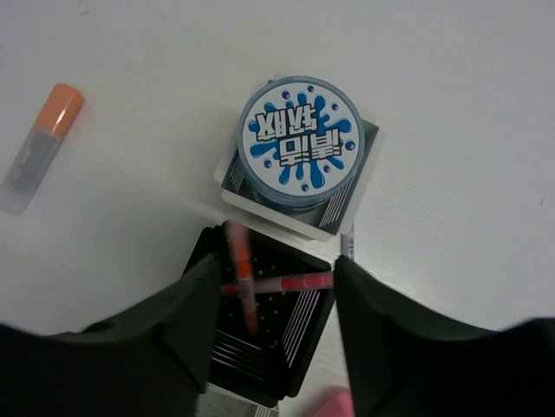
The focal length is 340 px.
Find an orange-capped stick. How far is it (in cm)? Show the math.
Position in the image: (39, 148)
Endpoints: (5, 210), (72, 88)
Size in pixels = sqrt((72 - 5)**2 + (210 - 88)**2) = 139 px
True size ~ 11.9 cm
Depth = focal length * true size / size in pixels = 340 * 11.9 / 139 = 29.1 cm
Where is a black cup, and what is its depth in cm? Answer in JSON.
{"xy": [261, 340], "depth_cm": 28.7}
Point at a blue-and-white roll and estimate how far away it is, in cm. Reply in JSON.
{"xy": [299, 143], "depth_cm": 16.9}
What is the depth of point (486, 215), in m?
0.32
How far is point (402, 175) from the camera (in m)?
0.32
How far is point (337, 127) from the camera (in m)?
0.17
